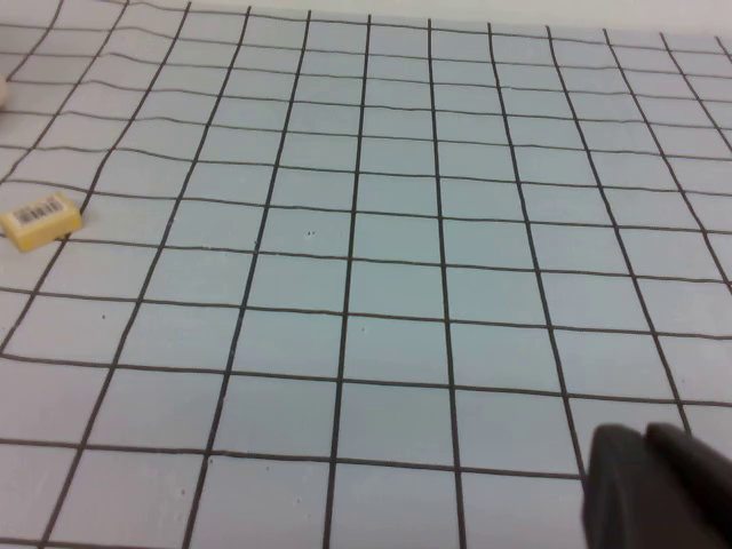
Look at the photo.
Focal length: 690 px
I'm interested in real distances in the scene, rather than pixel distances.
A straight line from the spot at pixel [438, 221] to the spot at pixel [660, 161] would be 17 centimeters long.
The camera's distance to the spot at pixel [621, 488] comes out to 10 centimeters.
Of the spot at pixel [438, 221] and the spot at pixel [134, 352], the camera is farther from the spot at pixel [438, 221].
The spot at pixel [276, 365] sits 31 centimeters from the camera.
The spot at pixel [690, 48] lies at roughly 59 centimeters from the camera.
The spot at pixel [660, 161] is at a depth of 46 centimeters.
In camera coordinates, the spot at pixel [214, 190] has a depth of 41 centimeters.
